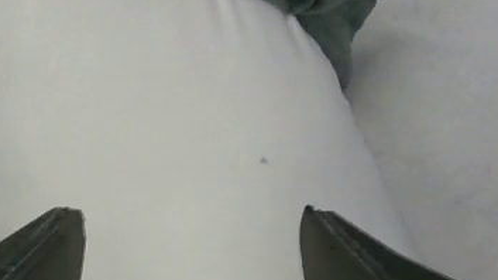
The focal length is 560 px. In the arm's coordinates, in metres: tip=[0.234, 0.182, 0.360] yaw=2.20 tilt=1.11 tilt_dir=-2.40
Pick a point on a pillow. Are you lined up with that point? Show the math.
Pillow: at (133, 92)
Going straight down, the gripper lands at: (252, 242)
Gap right in the picture ≈ -0.068 m
Gap up in the picture ≈ 0.088 m
Picture right, in the arm's axes = (cos(yaw), sin(yaw)) = (cos(2.20), sin(2.20)) = (-0.589, 0.808)
Picture up, in the arm's axes = (-sin(yaw), cos(yaw)) = (-0.808, -0.589)
Move = gap right × picture right + gap up × picture up = -0.068 × (-0.589, 0.808) + 0.088 × (-0.808, -0.589) = (-0.031, -0.107) m
Target = tip + move = (0.234, 0.182) + (-0.031, -0.107) = (0.203, 0.075) m
Distance to move = √((-0.031)² + (-0.107)²) = 0.111 m
Lined up (within 0.02 m)? 0.111 ≥ 0.02, so no
